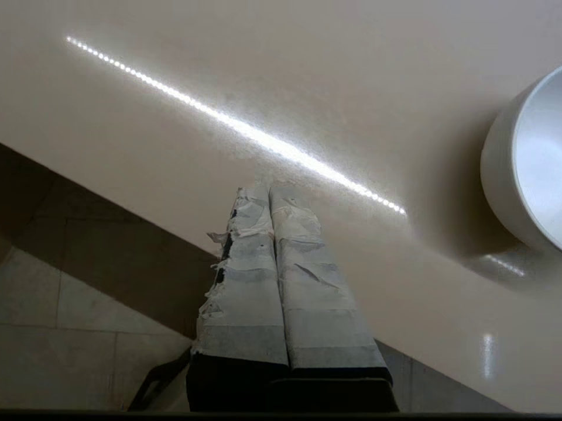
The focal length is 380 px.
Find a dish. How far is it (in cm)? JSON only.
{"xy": [552, 158], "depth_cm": 24.1}
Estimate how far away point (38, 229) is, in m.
1.147
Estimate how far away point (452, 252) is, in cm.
25.5
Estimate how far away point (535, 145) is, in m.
0.241
